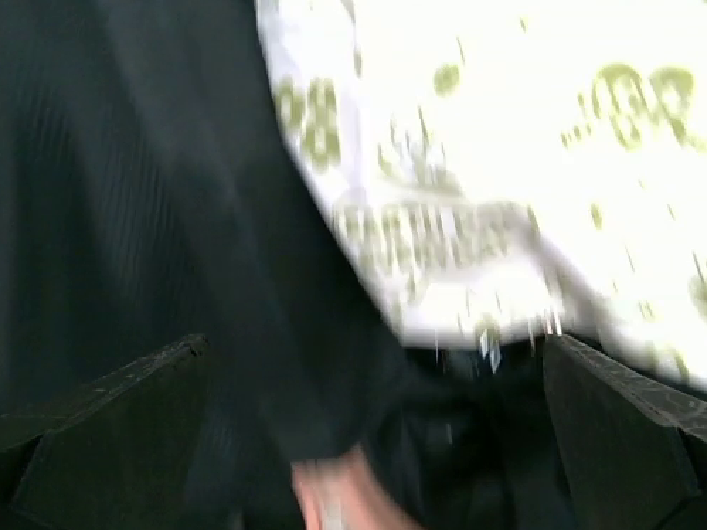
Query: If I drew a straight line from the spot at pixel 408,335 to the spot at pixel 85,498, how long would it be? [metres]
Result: about 0.152 metres
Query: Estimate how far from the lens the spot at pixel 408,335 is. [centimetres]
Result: about 22.8 centimetres
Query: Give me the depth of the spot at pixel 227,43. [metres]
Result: about 0.202 metres
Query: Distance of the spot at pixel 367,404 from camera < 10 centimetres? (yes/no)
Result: no
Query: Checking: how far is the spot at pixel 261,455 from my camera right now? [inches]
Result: about 9.5 inches
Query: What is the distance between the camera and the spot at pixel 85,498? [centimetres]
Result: about 9.2 centimetres
